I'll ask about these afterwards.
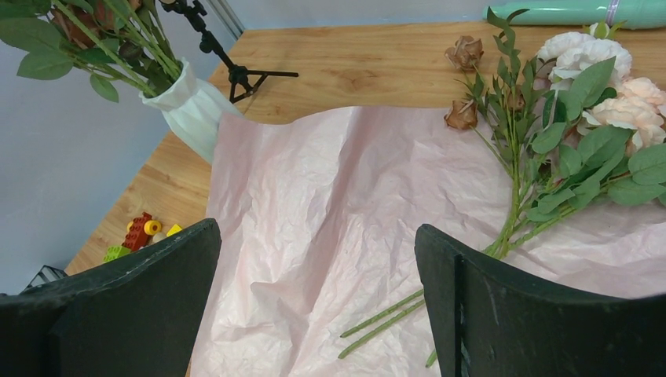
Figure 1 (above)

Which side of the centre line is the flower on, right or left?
right
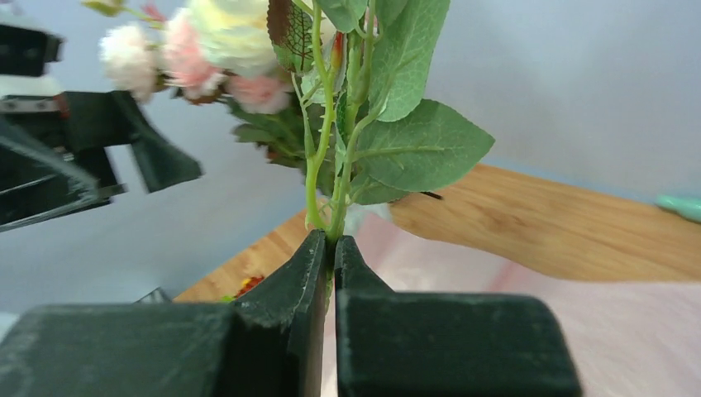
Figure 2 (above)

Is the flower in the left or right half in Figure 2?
left
